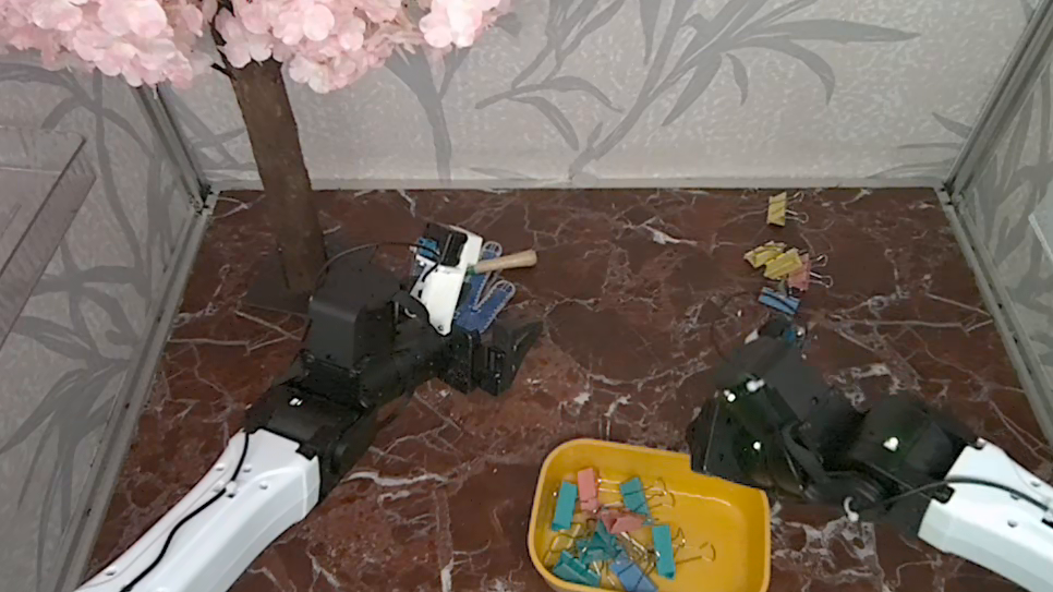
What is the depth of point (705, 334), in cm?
106.8
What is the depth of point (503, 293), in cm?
109.8
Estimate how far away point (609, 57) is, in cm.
110.8
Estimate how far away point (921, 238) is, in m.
1.175
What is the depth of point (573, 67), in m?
1.115
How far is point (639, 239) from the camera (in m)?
1.172
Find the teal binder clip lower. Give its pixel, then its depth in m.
(568, 500), 0.891 m
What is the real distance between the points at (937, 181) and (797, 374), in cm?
85.0
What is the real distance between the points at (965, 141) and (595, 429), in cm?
72.7
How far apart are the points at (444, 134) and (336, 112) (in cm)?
15.9
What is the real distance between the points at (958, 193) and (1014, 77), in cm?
22.0
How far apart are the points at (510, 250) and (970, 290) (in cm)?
64.3
